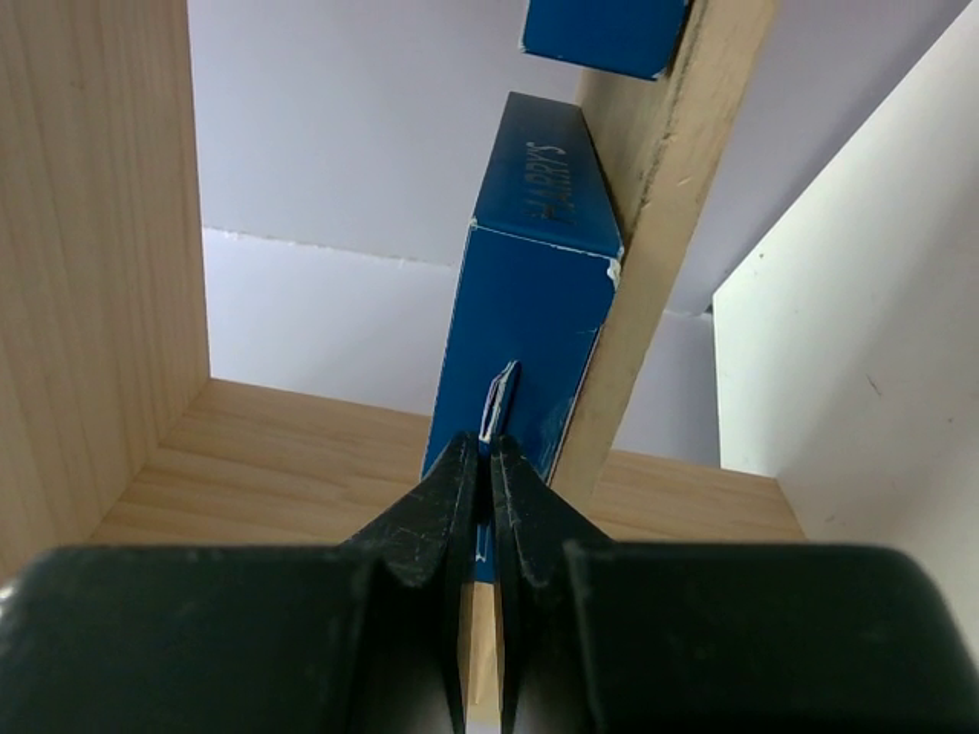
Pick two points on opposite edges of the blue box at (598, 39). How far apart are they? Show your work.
Physical size ≈ 3.3 cm
Endpoints: (522, 39), (676, 39)
Size in the image = 676 - 522 = 154 px
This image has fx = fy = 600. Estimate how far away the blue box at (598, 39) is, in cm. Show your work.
Distance from the camera = focal length × physical size / size in the image = 600 × 3.3 / 154 = 12.9 cm
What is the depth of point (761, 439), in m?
0.470
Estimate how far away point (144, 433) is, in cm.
33.3
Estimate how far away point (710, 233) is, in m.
0.542
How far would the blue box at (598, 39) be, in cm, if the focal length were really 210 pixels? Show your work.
Distance from the camera = focal length × physical size / size in the image = 210 × 3.3 / 154 = 4.5 cm
